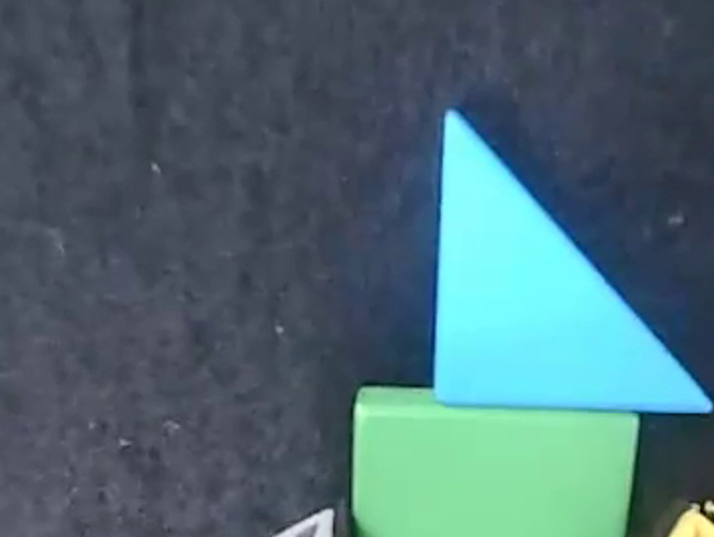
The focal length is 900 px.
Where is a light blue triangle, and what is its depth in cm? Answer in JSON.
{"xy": [525, 292], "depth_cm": 10.8}
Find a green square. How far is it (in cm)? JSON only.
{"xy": [491, 518], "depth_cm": 11.7}
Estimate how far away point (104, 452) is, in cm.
12.1
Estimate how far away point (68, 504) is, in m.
0.124
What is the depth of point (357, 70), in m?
0.105
